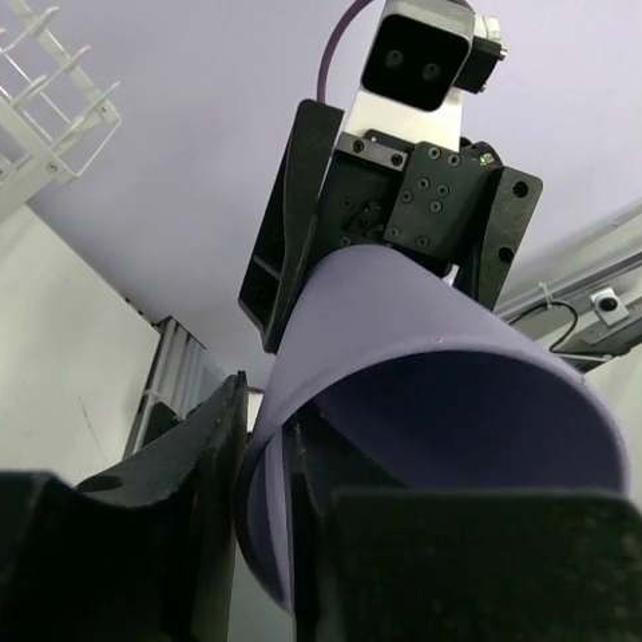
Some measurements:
the white dish rack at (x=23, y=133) distance (gripper tips): 0.327 metres
